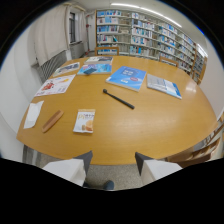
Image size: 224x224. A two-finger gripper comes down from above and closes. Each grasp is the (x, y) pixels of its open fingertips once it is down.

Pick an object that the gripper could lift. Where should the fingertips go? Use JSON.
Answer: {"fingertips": [[74, 120], [96, 121]]}

